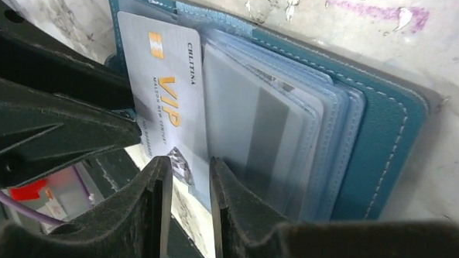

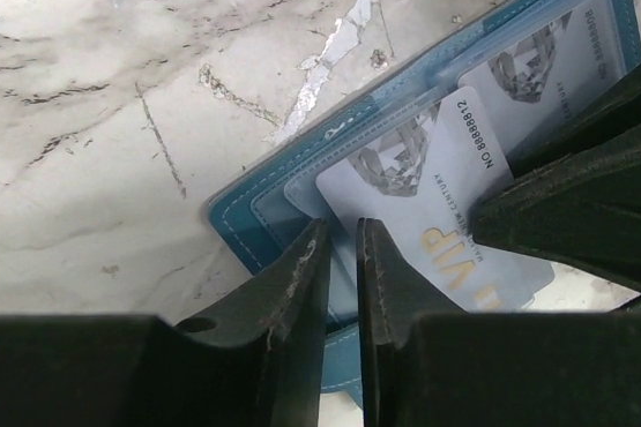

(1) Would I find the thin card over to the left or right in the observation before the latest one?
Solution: left
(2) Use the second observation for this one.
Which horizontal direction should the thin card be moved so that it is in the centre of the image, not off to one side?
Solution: left
